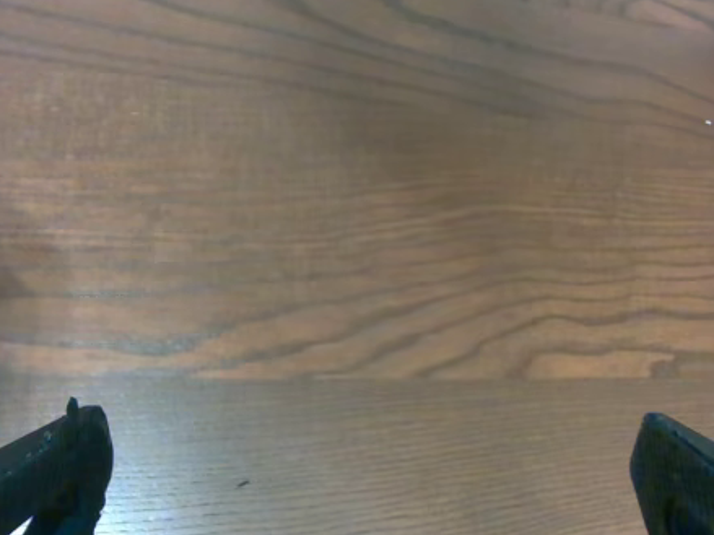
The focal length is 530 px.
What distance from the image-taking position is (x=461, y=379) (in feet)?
1.18

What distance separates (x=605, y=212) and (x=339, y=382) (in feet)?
0.79

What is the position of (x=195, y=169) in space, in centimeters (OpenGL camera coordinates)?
(-10.4, 6.3, -34.3)

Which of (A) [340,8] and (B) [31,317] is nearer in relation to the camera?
(B) [31,317]

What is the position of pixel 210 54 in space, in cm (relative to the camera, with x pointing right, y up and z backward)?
(-9.8, 14.3, -35.3)

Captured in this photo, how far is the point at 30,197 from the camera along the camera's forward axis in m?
0.32

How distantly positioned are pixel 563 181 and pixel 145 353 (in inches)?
12.43

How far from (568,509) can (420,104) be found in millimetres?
304

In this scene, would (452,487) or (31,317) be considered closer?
(31,317)

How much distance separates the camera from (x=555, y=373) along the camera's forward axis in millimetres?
373

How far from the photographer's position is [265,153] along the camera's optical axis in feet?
1.16

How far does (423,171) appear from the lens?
14.66 inches

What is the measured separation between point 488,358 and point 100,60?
0.32 m

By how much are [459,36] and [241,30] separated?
160 mm

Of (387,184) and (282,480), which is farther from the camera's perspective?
(387,184)

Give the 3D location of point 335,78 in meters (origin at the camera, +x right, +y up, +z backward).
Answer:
(-0.015, 0.132, -0.368)

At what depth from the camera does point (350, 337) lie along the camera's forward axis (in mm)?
349

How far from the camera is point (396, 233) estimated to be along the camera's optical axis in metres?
0.36

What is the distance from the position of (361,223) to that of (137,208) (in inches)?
5.65

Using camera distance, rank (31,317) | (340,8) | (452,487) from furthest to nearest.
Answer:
1. (340,8)
2. (452,487)
3. (31,317)

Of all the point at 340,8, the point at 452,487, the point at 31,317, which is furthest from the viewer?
the point at 340,8

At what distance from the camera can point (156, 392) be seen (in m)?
0.32

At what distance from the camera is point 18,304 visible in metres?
0.31
